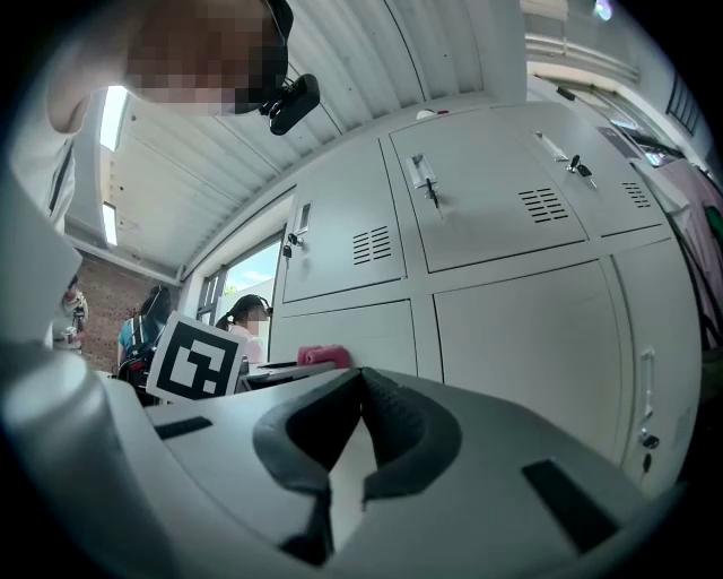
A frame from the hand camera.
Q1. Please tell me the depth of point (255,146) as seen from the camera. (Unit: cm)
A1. 111.3 cm

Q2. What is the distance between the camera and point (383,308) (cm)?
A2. 24.2 cm

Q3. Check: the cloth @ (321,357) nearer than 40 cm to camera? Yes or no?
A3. Yes

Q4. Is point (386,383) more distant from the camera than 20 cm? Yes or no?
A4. No

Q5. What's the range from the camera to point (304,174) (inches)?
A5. 19.6 in

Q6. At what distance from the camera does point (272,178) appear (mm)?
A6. 1451 mm

